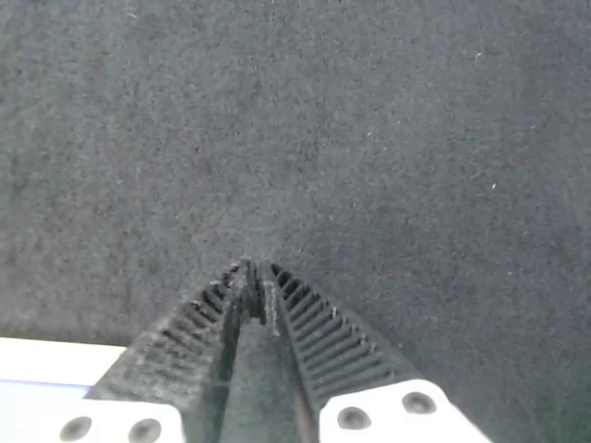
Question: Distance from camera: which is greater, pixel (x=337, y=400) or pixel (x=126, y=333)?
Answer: Pixel (x=126, y=333).

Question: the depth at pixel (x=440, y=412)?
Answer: 0.077 m.

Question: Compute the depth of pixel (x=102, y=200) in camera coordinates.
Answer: 0.148 m.

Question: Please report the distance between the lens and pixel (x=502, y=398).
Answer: 0.149 m.

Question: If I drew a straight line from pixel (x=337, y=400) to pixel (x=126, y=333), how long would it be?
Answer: 0.095 m.

